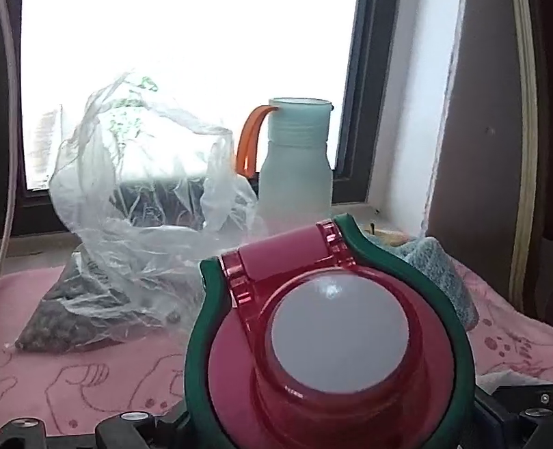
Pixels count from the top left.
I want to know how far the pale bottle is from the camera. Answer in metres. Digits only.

0.420

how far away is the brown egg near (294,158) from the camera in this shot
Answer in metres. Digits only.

No brown egg in this image.

